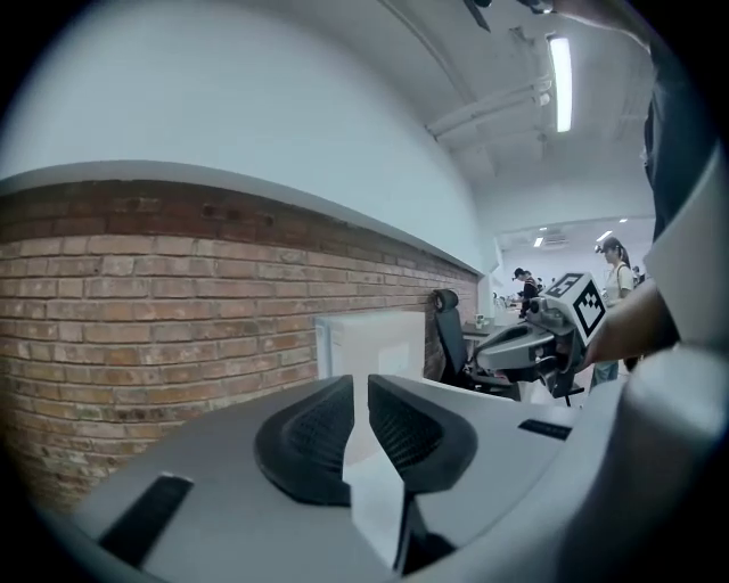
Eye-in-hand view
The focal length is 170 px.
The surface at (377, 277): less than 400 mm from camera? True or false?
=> false
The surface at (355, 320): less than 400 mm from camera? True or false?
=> true
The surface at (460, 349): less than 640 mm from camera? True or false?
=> false
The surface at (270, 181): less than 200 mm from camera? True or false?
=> false
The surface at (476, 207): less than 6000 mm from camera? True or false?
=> true
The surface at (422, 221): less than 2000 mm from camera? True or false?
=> true
